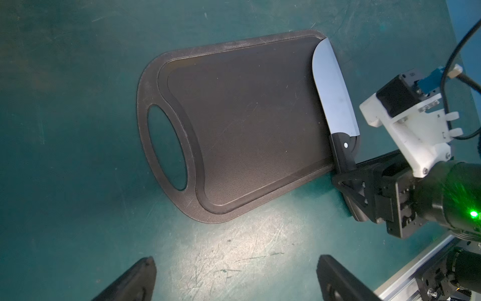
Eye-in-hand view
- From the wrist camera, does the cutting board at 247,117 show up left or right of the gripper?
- Right
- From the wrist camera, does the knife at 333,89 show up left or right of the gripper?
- Right
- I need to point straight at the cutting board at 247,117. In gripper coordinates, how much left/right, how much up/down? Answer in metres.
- 0.012 m to the right, then 0.032 m up
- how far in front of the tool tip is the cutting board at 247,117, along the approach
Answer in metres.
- 0.159 m
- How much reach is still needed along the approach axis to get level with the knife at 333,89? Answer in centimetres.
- 21.3 cm
